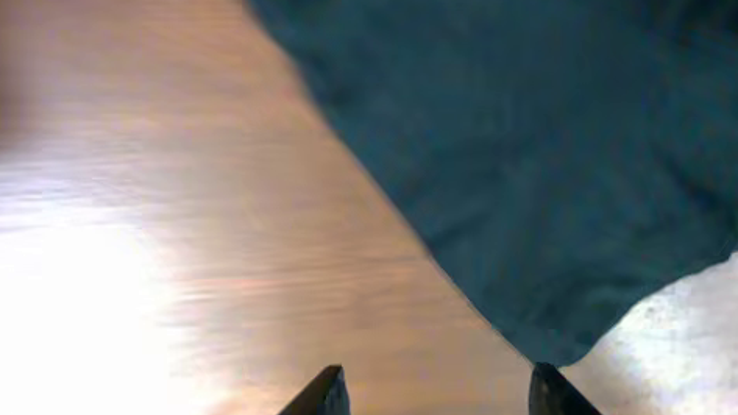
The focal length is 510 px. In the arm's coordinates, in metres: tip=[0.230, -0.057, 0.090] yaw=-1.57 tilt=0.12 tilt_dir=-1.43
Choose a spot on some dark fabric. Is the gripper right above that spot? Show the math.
Dark fabric: pixel (554, 70)
Going straight down, the gripper lands at: (408, 185)
Gap right in the picture ≈ 0.051 m
Gap up in the picture ≈ 0.041 m
Picture right, in the arm's axes = (cos(yaw), sin(yaw)) = (cos(-1.57), sin(-1.57)) = (0.001, -1.000)
Picture up, in the arm's axes = (-sin(yaw), cos(yaw)) = (1.000, 0.001)
Move = gap right × picture right + gap up × picture up = 0.051 × (0.001, -1.000) + 0.041 × (1.000, 0.001) = (0.041, -0.051) m
New position = tip + move = (0.230, -0.057) + (0.041, -0.051) = (0.271, -0.108) m
Length of the move = √(0.041² + (-0.051)²) = 0.065 m
Lined up (within 0.02 m)? 0.065 ≥ 0.02, so no
